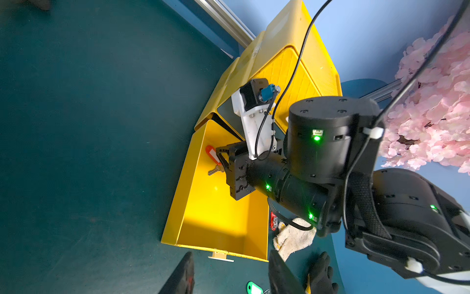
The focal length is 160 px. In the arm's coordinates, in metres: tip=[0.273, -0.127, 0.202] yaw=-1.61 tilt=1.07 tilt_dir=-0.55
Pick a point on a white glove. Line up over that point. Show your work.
White glove: at (292, 239)
Where the gripper would land: (140, 239)
Gap right in the image ≈ 0.371 m
Gap up in the image ≈ -0.010 m
Image right, in the arm's axes = (cos(yaw), sin(yaw)) = (cos(-1.61), sin(-1.61)) = (-0.039, -0.999)
Image up, in the arm's axes = (-sin(yaw), cos(yaw)) = (0.999, -0.039)
Move = gap right * image right + gap up * image up = 0.371 * (-0.039, -0.999) + (-0.010) * (0.999, -0.039) = (-0.024, -0.370) m
Target = tip + move = (0.273, -0.127) + (-0.024, -0.370) = (0.249, -0.497) m
Length of the move = sqrt((-0.024)^2 + (-0.370)^2) = 0.371 m
Lined up before moving (within 0.02 m)? 0.371 >= 0.02, so no
